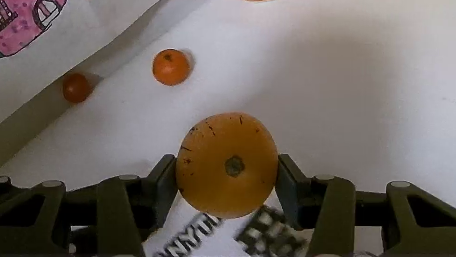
If the brown fruit at (226, 165) were moved to exactly where the small orange fruit at (171, 67) is, would it look bigger in the photo?
no
With a depth crop keeping only points farther than some threshold, which of the brown fruit at (226, 165) or the small orange fruit at (171, 67) could be kept while the other is removed?
the small orange fruit
